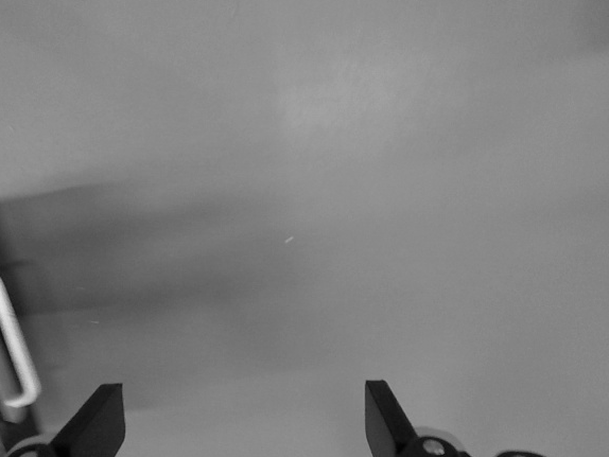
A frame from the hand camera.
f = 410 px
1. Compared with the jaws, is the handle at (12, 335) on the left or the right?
Left
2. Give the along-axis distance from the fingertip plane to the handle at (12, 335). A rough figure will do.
About 0.30 metres
